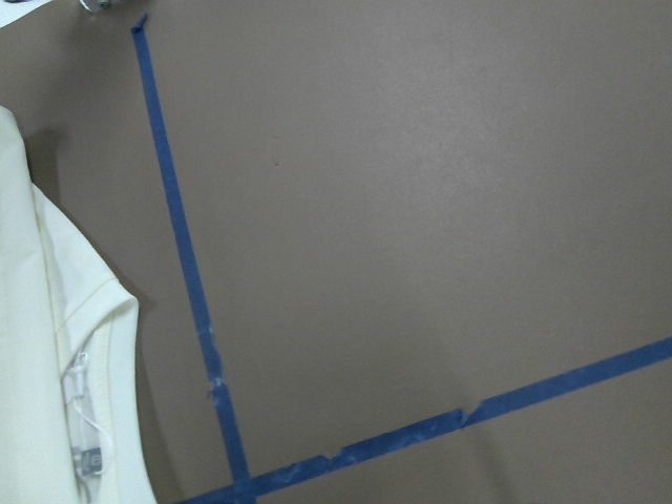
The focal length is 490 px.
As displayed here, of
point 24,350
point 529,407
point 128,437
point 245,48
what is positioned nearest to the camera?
point 529,407

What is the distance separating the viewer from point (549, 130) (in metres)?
0.31

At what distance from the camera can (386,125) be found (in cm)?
32.4

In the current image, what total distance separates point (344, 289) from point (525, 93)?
0.571ft

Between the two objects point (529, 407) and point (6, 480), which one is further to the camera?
point (6, 480)

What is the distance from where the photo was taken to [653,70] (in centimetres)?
30.8

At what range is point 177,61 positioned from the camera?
368 millimetres

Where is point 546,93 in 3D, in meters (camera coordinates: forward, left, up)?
(0.314, -0.135, 0.101)

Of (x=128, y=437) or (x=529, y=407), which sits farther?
(x=128, y=437)

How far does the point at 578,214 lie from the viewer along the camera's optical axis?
0.29 m

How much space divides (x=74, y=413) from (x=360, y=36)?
0.31 metres

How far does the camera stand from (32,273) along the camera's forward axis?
1.056 feet

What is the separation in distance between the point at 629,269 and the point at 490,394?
0.11m

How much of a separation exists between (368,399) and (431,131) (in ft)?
0.57

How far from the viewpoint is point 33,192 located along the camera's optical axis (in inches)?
13.59

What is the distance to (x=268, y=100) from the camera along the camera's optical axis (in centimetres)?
34.4

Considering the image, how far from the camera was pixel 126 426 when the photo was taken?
28.1 cm

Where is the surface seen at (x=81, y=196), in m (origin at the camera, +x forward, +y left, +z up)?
(0.341, 0.180, 0.038)

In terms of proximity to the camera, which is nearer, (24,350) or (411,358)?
(411,358)

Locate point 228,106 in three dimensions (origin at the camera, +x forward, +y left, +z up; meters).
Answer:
(0.348, 0.078, 0.103)

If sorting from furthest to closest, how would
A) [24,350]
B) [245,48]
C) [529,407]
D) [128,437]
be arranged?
[245,48]
[24,350]
[128,437]
[529,407]

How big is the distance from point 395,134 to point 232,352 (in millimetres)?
173

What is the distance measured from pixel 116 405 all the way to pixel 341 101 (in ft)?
0.79
